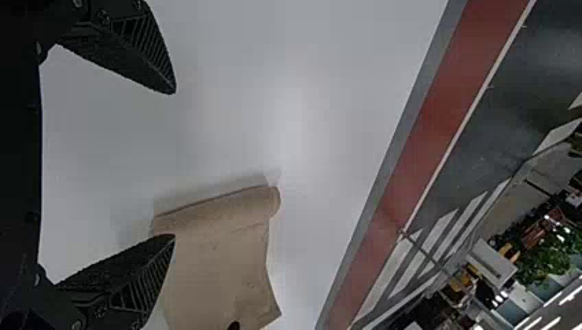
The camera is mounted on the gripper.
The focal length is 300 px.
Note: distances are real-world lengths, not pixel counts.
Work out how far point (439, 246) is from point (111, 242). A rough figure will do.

5.4 m

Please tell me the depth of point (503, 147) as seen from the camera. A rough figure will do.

3.8 m

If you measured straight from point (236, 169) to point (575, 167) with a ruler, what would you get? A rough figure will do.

9.9 m

